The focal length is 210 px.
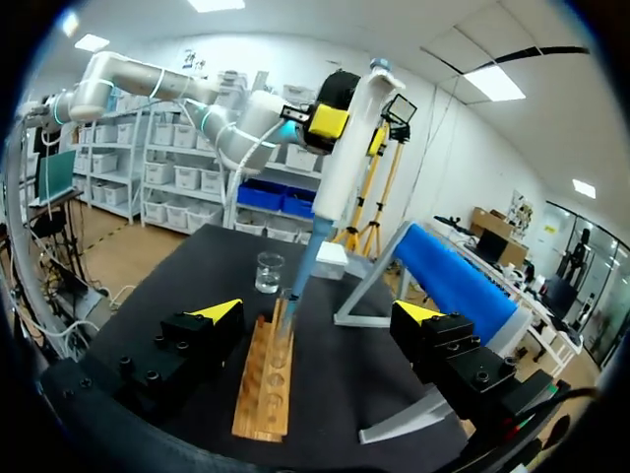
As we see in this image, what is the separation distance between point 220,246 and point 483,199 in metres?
3.653

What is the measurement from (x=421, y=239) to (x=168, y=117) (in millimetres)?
2903

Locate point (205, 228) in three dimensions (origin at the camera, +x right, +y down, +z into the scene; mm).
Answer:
(-434, -11, 707)

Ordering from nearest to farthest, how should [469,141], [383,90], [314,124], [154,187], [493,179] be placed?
[383,90] → [314,124] → [154,187] → [469,141] → [493,179]

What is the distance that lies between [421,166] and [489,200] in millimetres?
1635

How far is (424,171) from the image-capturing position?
239.5cm

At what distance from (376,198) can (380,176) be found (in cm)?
27.0

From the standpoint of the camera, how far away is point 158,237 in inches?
69.29

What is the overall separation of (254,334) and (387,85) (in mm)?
404

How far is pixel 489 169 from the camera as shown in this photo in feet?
7.963

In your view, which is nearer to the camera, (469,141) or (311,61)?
(311,61)

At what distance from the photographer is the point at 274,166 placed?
5.836ft

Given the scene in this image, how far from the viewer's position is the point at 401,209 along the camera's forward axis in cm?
252.9

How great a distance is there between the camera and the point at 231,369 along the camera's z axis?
10.53 inches

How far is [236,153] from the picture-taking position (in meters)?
0.355

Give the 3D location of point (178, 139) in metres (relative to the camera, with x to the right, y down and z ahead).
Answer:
(-1.405, -0.913, 1.577)

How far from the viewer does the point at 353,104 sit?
0.135 metres

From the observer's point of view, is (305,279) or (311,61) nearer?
(305,279)

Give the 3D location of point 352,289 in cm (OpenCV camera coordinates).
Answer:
(10.0, 17.3, 59.9)

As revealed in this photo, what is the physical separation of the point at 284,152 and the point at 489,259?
87.65 inches

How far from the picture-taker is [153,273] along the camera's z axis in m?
0.390

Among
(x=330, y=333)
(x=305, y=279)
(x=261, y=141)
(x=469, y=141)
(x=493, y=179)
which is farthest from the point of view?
(x=493, y=179)

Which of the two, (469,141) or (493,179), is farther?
(493,179)
